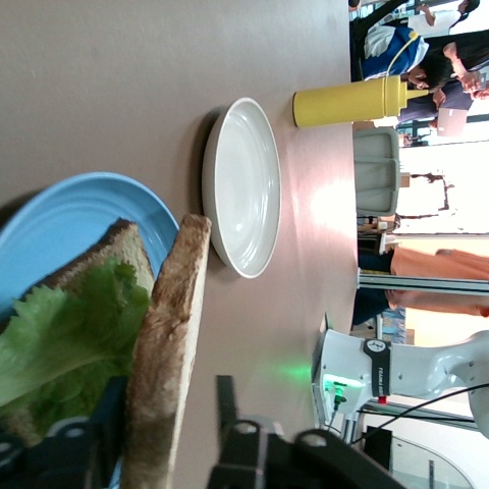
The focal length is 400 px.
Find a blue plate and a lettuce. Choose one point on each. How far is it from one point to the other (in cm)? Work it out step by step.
Blue plate: pixel (68, 216), depth ≈ 23.7 cm
Lettuce: pixel (66, 341), depth ≈ 19.8 cm
Gap across the image ≈ 6.7 cm
Depth gap = 23.7 - 19.8 = 3.9 cm
Total distance = sqrt(gap across the image^2 + depth gap^2) = sqrt(6.7^2 + 3.9^2) = 7.8 cm
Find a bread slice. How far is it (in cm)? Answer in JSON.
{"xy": [166, 343], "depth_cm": 14.0}
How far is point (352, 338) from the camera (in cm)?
92.0
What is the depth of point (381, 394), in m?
0.868
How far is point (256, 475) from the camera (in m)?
0.089
